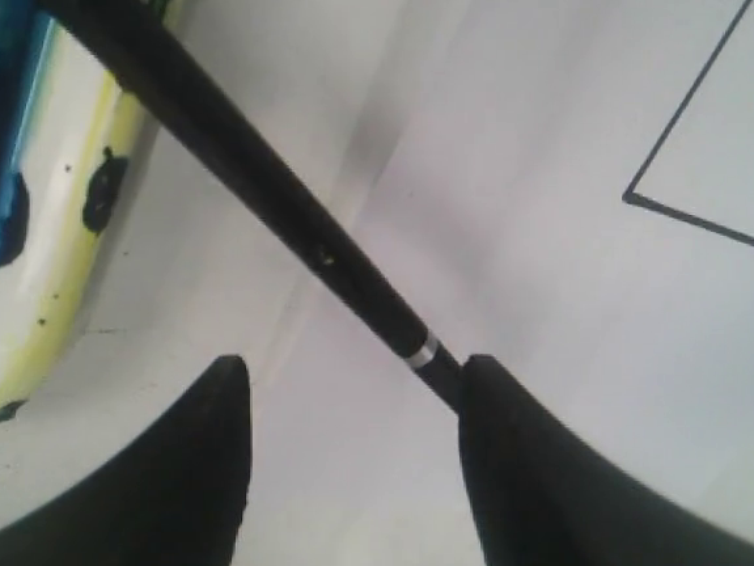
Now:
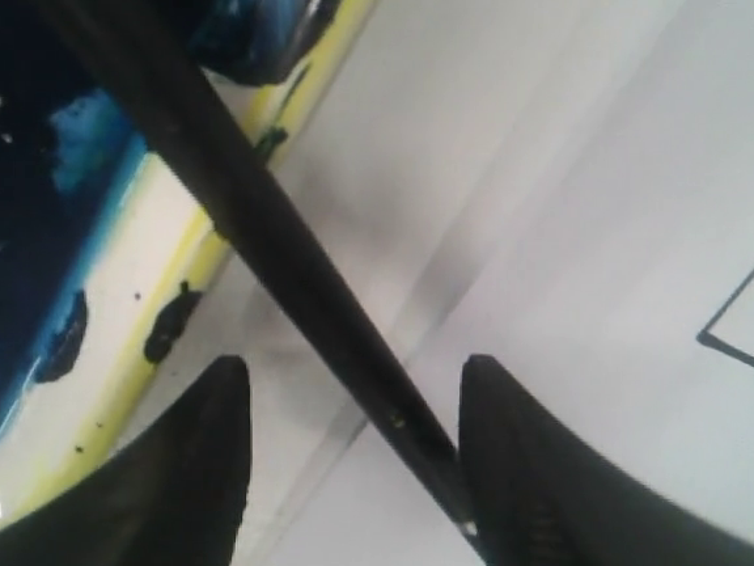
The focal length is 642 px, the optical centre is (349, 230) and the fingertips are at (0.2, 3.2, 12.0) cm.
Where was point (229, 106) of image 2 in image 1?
out of view
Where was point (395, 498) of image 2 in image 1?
[367, 363]
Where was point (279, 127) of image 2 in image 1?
out of view
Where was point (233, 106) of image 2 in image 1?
out of view
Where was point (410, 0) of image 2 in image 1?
out of view
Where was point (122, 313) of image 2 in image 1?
[56, 188]
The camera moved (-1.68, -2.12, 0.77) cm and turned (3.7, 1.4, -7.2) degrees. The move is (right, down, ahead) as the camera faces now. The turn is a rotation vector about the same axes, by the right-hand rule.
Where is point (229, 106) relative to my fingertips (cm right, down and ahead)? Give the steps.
Same point in image 1: out of view, so can't triangulate
Depth ≈ 10.0 cm
Right of the camera = (x − centre x) × depth ÷ focal length = (229 − 349) × 10.0 ÷ 642 = -1.9 cm
Down from the camera = (y − centre y) × depth ÷ focal length = (106 − 230) × 10.0 ÷ 642 = -1.9 cm
From the fingertips = (right, down, depth) − fingertips = (-1.9, -1.9, 10.0) − (0.2, 3.2, 12.0) = (-2.1, -5.1, -2.0) cm
Between the fingers? no
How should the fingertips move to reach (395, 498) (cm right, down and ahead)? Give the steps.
Same point in image 1: (367, 363)
Lens distortion: small
Without the rotation = (367, 363) rotated by (-3.7, -1.4, 7.2) degrees = (332, 407)
Disparity in y = 407 − 498 = -91 px
Pixels from centre = 407 − 230 = 177 px
Depth = (focal length × move down − pixels from centre × move ahead) ÷ disparity = (642 × (-2.12) − 177 × 0.77) ÷ (-91) = (-1361.04 − 136.29) ÷ (-91) = -1497.33 ÷ (-91) = 16.5 cm
Right of the camera = (x − centre x) × depth ÷ focal length = (395 − 349) × 16.5 ÷ 642 = 1.2 cm
Down from the camera = (y − centre y) × depth ÷ focal length = (498 − 230) × 16.5 ÷ 642 = 6.9 cm
From the fingertips = (right, down, depth) − fingertips = (1.2, 6.9, 16.5) − (0.2, 3.2, 12.0) = (1.0, 3.7, 4.5) cm
Between the fingers? no
